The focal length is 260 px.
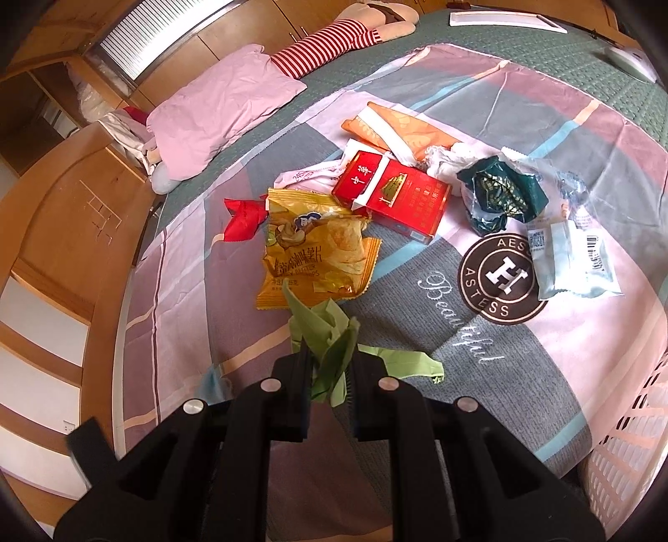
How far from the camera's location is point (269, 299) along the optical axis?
20.5cm

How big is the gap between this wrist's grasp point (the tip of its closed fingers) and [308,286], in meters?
0.092

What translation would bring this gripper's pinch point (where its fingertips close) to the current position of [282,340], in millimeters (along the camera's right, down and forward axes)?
(-48, 30, 109)

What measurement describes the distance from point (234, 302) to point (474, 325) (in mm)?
258

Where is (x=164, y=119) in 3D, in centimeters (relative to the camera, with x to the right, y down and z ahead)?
(-56.1, -51.1, 61.7)

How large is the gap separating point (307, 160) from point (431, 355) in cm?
33.9

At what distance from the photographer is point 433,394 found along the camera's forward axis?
0.508 ft

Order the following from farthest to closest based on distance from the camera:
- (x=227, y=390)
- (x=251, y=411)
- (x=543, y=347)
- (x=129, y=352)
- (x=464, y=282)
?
(x=129, y=352) > (x=227, y=390) > (x=464, y=282) > (x=543, y=347) > (x=251, y=411)

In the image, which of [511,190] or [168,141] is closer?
[511,190]

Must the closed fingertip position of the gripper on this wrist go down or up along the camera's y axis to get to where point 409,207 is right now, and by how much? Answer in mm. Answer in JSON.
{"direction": "up", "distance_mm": 89}

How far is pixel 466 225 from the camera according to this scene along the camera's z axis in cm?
20.5

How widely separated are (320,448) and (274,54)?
1.113m

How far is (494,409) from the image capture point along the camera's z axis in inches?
5.06

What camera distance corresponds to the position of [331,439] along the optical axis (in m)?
0.169

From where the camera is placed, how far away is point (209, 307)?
316mm

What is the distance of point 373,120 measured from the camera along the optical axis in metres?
0.275

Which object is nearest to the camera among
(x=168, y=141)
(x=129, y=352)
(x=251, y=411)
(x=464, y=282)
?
(x=251, y=411)

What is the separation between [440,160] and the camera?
203 mm

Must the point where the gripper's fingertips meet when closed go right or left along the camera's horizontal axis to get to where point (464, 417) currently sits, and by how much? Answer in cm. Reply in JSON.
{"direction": "right", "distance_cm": 3.7}

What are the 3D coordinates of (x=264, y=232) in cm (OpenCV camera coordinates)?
(-9.0, -5.1, 33.6)

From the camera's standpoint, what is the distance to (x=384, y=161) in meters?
0.217

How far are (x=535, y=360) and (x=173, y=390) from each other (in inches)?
15.71

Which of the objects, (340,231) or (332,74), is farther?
(332,74)

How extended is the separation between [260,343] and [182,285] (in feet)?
0.744

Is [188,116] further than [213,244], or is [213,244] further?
[188,116]

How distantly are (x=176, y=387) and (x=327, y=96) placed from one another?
25.01 inches

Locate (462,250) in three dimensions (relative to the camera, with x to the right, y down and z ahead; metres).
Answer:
(0.110, -0.017, 0.197)
